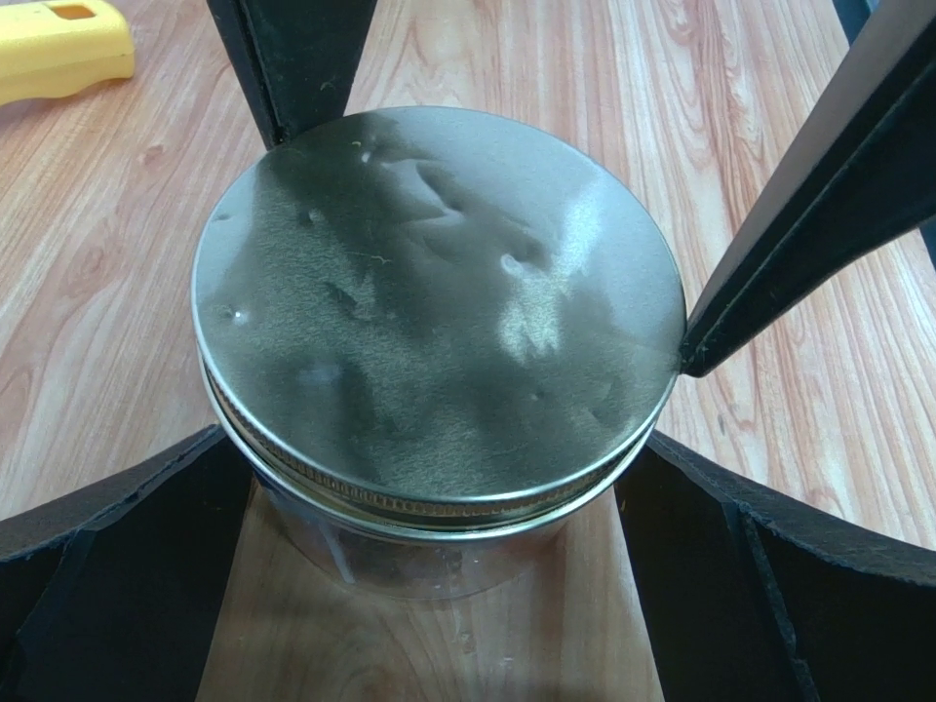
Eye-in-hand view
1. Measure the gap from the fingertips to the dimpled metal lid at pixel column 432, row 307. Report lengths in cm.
5.8 cm.
